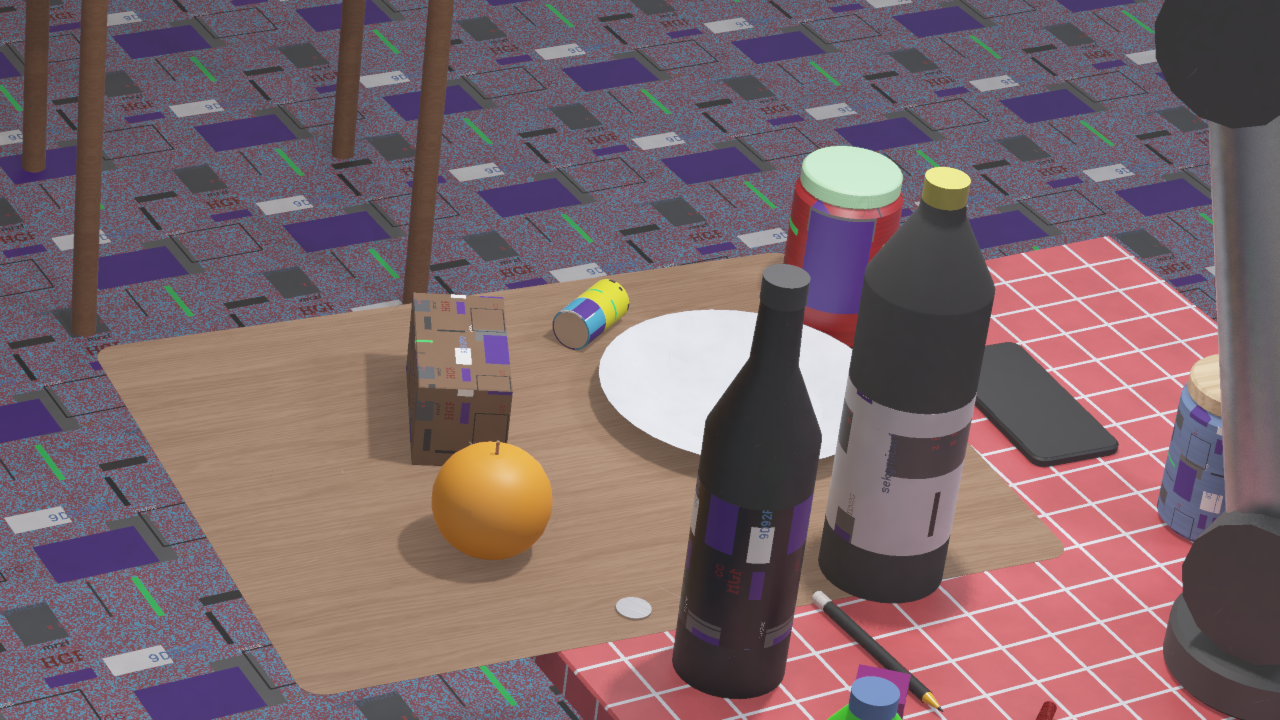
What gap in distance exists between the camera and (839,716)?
221.7 centimetres

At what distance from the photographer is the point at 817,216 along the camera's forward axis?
2725 mm

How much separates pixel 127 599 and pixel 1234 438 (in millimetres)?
1547

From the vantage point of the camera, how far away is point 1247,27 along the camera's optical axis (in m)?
2.226

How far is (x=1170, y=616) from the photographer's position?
8.088 ft

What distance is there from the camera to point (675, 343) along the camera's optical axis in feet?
8.993

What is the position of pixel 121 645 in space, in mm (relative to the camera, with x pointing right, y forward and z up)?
(-509, 3550, -280)

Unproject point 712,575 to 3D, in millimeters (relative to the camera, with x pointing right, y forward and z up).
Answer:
(47, 2340, -139)

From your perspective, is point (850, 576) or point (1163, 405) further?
point (1163, 405)

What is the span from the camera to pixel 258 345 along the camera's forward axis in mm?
2696

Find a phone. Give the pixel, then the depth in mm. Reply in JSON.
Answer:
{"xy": [1037, 410], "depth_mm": 2723}

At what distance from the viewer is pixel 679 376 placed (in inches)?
106.92

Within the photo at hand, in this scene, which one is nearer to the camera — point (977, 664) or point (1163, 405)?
point (977, 664)

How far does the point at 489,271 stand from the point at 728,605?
1.942 metres

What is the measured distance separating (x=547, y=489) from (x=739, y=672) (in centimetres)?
19.9

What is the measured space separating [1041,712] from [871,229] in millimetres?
481

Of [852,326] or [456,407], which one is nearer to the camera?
[456,407]

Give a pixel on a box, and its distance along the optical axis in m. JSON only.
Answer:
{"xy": [456, 375], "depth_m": 2.563}

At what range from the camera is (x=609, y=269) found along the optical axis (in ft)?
14.073
